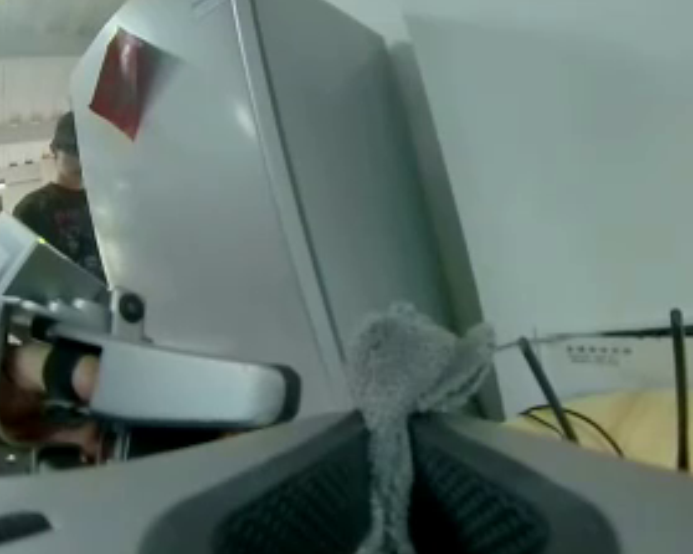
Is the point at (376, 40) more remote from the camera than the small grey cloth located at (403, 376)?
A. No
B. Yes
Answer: B
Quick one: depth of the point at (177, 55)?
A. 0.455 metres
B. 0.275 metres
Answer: A
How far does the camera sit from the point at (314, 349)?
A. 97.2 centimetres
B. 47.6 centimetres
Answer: B
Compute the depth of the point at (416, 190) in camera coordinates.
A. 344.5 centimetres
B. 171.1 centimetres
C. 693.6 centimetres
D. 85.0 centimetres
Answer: D
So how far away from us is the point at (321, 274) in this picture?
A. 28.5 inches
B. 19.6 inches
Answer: B
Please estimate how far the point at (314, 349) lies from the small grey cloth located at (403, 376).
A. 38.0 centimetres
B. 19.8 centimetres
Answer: A
